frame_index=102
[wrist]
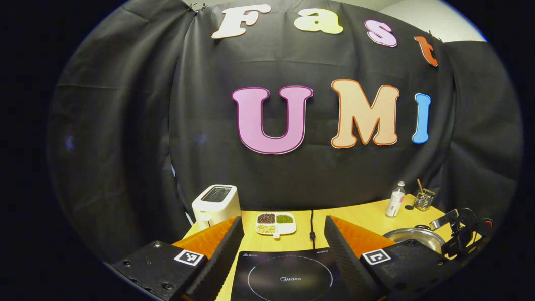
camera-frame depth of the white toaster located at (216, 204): 46.7 centimeters.
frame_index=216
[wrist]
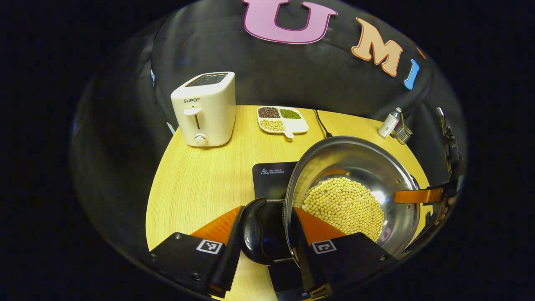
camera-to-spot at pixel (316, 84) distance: 40.9 centimeters.
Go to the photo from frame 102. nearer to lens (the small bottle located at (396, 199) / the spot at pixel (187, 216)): The small bottle located at (396, 199).
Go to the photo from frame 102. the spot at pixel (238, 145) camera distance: 61.3 centimeters.
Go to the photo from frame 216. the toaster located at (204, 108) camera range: 21.6 centimeters.
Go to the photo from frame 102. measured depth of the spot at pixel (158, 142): 54.1 centimeters.
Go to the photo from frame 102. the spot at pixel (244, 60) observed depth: 54.0 centimeters.
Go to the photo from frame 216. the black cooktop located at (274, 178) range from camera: 22.0 centimeters.
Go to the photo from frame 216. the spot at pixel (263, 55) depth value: 30.6 centimeters.
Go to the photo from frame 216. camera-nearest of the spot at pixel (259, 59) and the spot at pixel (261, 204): The spot at pixel (261, 204).
